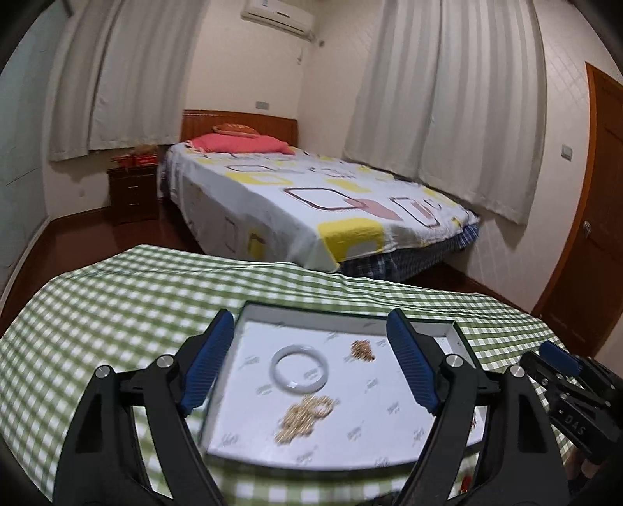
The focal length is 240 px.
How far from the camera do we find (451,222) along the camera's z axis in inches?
42.99

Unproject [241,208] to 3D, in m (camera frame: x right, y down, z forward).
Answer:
(-0.212, -0.132, 0.708)

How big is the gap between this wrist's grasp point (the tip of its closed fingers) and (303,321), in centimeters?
20.3

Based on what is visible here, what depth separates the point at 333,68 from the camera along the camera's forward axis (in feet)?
6.63

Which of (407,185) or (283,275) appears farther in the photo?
(407,185)

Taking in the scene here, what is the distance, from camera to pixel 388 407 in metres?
0.23

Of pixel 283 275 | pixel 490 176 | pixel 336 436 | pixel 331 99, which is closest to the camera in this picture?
pixel 336 436

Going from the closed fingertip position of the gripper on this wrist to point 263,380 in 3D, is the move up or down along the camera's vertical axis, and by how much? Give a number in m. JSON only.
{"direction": "down", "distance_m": 0.112}

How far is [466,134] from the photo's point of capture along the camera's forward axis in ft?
4.02

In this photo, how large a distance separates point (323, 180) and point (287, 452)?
99.9 centimetres

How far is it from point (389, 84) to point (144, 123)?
6.925 ft

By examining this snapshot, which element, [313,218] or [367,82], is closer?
[313,218]

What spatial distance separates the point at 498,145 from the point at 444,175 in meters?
0.48

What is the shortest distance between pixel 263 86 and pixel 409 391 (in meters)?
2.84

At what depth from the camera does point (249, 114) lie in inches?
85.69

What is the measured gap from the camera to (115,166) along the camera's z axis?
52.55 inches

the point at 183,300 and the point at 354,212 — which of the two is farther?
the point at 354,212

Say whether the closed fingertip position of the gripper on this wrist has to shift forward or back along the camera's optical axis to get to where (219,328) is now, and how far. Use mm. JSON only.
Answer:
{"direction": "back", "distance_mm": 35}

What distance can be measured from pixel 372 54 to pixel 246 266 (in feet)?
7.04

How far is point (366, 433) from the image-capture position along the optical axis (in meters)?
0.19

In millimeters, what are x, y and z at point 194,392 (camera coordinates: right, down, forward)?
(-40, 49, 65)

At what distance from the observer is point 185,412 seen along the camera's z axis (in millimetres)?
56

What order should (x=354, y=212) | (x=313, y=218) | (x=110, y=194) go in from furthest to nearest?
(x=110, y=194), (x=354, y=212), (x=313, y=218)

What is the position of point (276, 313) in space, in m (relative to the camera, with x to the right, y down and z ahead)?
(-0.047, 0.085, 0.320)

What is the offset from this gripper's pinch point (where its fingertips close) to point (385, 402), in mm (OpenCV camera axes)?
(87, 142, 101)

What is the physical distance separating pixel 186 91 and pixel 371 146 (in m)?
1.72

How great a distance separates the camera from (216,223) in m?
0.89
